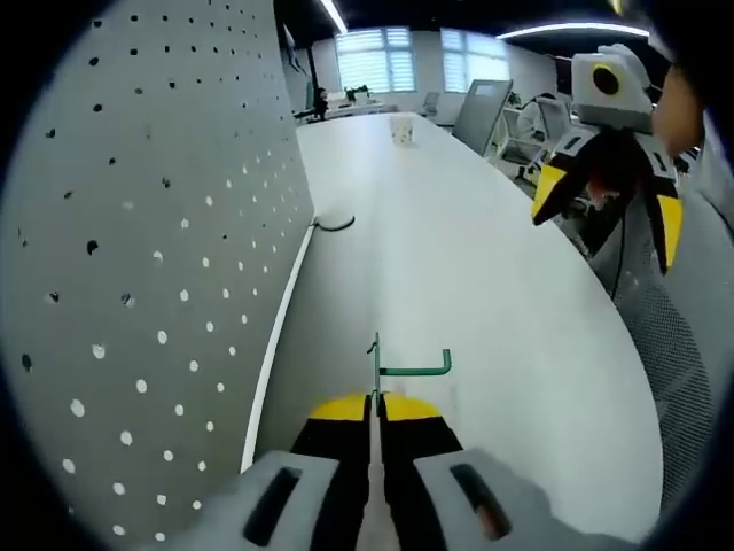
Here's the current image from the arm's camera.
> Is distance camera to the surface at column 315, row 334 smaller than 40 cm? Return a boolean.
true
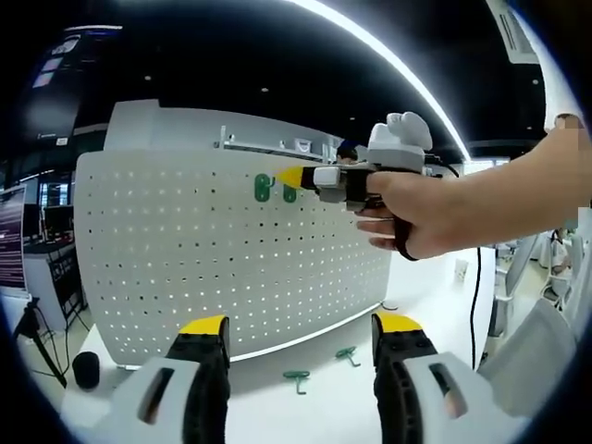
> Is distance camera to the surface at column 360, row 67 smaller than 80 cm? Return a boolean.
false
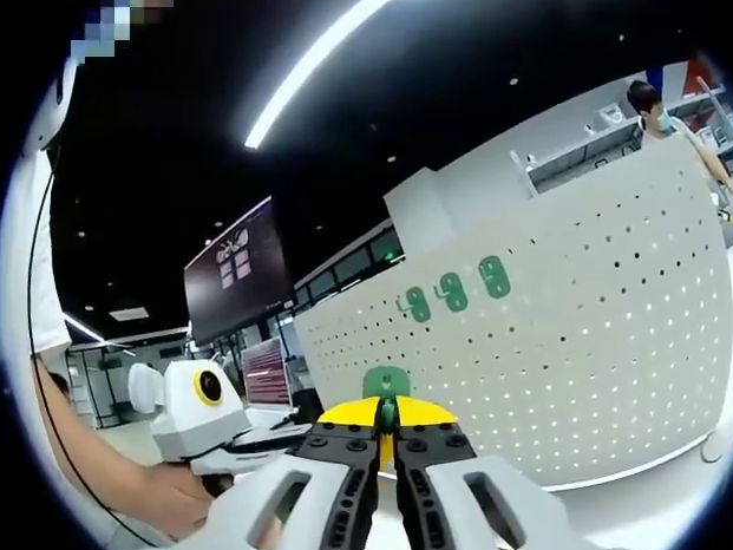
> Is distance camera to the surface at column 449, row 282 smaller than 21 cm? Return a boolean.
false
